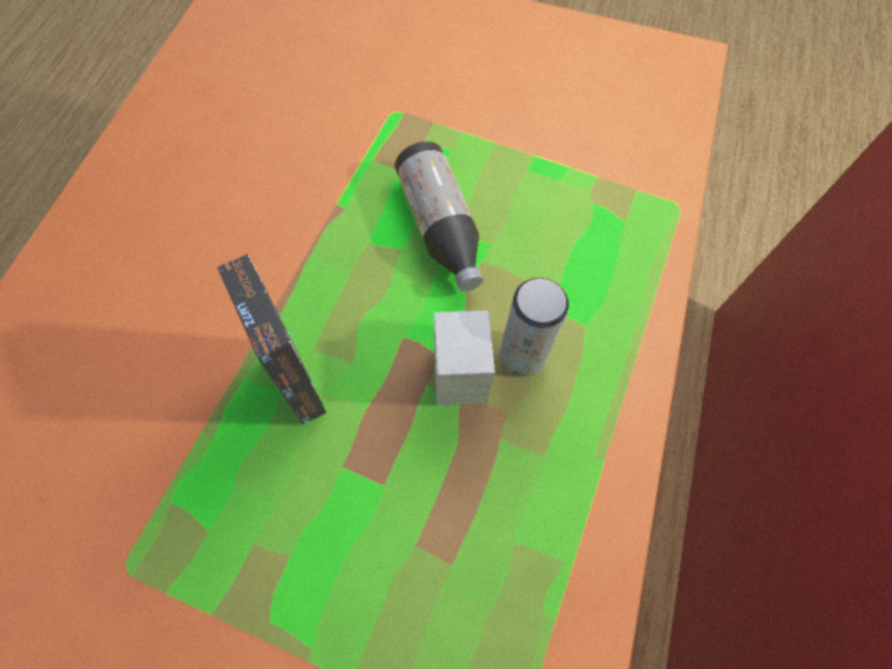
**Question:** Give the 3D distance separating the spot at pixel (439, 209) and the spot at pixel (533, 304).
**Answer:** 19.2 centimetres

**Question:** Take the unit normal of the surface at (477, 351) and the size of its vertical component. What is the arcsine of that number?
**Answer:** 90°

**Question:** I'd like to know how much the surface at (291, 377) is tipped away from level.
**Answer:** 90°

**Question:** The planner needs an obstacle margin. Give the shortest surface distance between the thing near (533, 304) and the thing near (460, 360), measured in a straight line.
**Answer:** 1.9 centimetres

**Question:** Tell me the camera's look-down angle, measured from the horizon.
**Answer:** 66°

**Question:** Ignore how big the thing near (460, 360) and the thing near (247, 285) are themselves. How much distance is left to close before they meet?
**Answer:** 11.8 centimetres

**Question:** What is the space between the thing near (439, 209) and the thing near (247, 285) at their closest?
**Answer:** 18.2 centimetres

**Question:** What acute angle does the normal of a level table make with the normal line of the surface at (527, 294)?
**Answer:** 1°

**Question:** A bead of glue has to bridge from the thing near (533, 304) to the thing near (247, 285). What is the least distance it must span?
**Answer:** 19.9 centimetres

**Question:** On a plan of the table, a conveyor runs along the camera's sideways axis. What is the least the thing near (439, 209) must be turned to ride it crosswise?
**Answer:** 22°

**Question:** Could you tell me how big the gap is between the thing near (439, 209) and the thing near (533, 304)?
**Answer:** 6.3 centimetres

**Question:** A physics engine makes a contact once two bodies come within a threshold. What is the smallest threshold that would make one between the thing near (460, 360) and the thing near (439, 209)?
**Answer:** 6.0 centimetres

